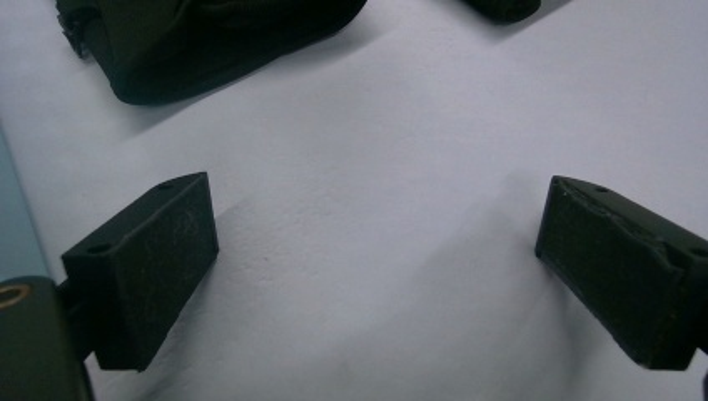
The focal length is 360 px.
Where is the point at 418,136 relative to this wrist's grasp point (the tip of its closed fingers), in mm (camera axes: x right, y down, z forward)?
(11, -23, 5)

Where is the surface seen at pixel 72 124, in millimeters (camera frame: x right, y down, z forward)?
(-90, -24, 114)

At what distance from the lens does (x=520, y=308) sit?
0.311ft

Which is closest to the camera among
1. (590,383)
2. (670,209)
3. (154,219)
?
(154,219)

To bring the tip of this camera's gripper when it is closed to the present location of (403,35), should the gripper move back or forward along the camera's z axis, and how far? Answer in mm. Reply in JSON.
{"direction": "forward", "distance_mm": 23}

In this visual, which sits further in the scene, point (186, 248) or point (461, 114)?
point (461, 114)

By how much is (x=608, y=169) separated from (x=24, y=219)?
0.172m

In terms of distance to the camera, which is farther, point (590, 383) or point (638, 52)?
point (638, 52)

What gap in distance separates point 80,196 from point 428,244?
101 millimetres

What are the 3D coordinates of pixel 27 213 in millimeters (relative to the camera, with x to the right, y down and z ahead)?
(-91, 3, 100)

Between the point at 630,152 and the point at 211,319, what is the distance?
13.6cm

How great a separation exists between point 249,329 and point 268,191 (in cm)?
3.9

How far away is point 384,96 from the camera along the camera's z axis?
0.402 ft

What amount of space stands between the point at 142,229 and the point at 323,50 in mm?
93

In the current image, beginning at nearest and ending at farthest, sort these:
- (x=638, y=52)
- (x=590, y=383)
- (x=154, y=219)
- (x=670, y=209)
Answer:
(x=154, y=219)
(x=590, y=383)
(x=670, y=209)
(x=638, y=52)

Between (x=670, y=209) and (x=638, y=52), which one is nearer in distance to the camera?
(x=670, y=209)

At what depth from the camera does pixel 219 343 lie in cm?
8.9

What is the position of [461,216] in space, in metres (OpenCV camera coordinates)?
(0.031, 0.005, 0.105)

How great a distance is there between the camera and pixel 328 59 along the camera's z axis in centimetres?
12.9

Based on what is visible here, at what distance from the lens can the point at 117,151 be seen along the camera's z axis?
0.111 metres

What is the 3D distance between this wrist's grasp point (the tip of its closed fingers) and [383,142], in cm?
2.1

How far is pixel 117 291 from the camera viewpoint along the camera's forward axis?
0.058m

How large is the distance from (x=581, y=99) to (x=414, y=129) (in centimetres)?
6.1

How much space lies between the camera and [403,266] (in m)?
0.099

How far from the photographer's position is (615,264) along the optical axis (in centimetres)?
6.6

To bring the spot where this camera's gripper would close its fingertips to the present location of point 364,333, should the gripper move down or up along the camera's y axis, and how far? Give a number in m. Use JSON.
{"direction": "down", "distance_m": 0.031}

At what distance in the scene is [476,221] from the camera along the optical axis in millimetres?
105
